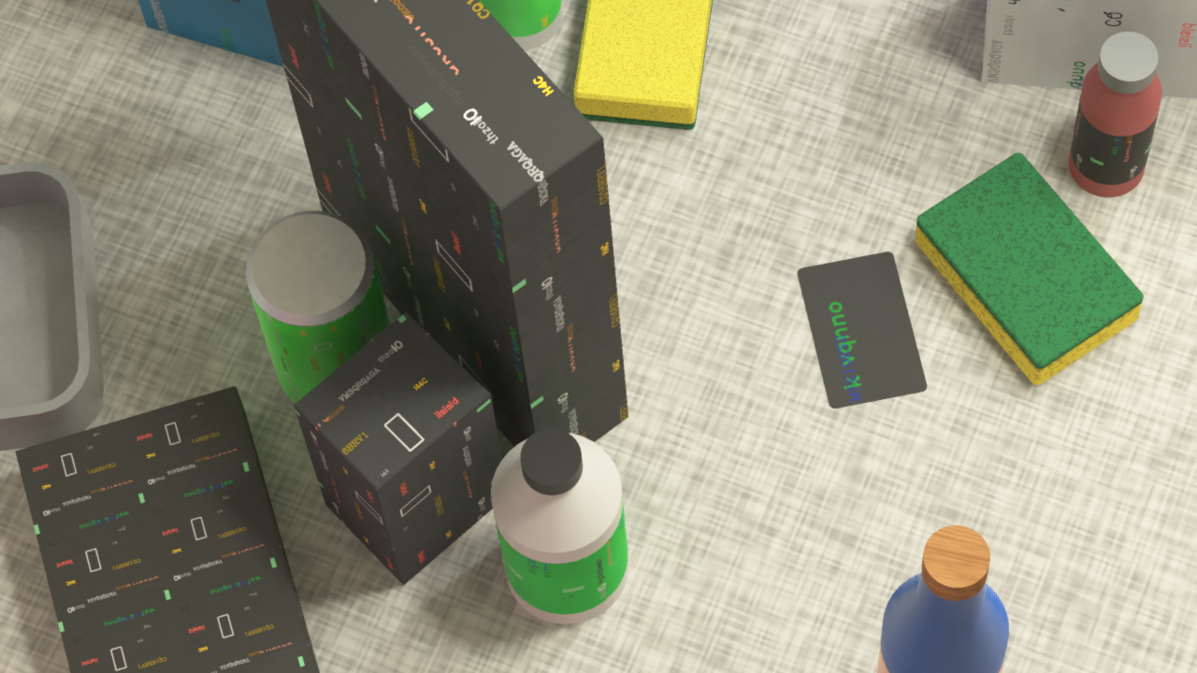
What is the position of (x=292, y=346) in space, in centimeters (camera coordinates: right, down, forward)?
(-15.8, 0.5, 164.6)

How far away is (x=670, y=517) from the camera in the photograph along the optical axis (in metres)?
1.69

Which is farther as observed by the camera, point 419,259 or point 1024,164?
point 1024,164

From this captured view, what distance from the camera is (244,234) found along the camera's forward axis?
1776 mm

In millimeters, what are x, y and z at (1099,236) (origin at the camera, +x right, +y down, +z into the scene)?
(275, -55, 1752)

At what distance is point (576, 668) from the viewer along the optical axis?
1.66m

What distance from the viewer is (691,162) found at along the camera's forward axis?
1783 millimetres

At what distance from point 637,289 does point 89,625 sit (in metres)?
0.35

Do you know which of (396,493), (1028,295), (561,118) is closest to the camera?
(561,118)

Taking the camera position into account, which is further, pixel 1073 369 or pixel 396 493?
pixel 1073 369

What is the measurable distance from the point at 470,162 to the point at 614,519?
23.7cm

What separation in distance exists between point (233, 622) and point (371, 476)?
0.437 ft

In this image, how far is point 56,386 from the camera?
1738 mm

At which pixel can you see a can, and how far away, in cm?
[314,295], 162.1 cm

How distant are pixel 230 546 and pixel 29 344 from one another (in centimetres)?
18.4

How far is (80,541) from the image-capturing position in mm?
1664

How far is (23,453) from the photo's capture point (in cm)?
168.7

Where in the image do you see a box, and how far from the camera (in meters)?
(468, 196), 1.456 meters

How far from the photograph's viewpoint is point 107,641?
1640 millimetres
